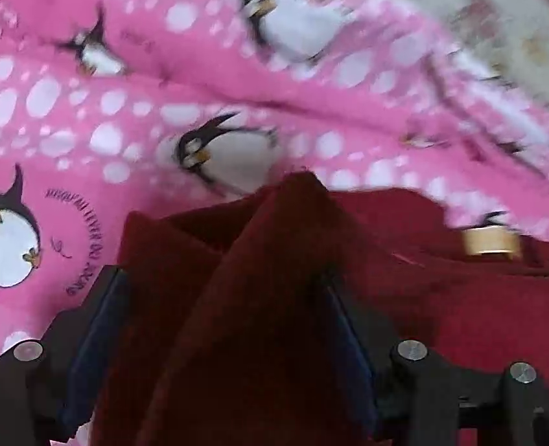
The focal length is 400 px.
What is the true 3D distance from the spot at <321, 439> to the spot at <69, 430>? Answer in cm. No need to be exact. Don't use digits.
eight centimetres
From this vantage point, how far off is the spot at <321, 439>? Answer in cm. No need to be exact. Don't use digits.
eleven centimetres
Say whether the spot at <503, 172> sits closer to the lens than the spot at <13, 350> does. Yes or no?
no
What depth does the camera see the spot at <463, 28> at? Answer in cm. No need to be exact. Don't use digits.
twenty centimetres
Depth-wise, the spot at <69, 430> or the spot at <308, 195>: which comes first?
the spot at <69, 430>
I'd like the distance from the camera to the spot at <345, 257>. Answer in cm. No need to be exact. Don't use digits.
thirteen centimetres
